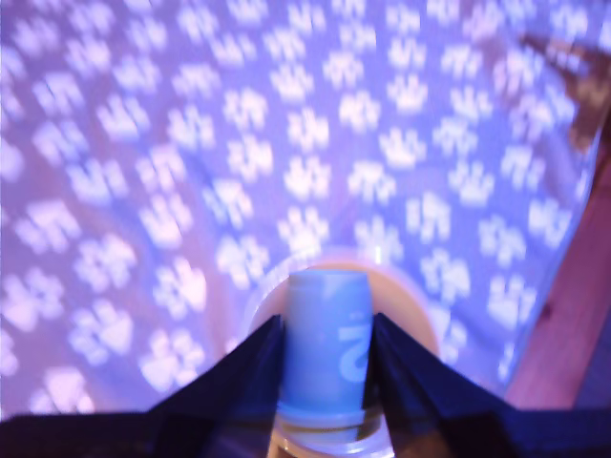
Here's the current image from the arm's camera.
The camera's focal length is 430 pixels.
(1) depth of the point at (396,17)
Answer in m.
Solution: approximately 0.371 m
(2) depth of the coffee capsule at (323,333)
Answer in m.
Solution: approximately 0.106 m
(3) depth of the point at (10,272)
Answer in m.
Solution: approximately 0.252 m
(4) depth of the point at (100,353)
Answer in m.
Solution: approximately 0.237 m
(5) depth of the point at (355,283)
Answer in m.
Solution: approximately 0.115 m
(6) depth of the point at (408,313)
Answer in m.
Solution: approximately 0.191 m
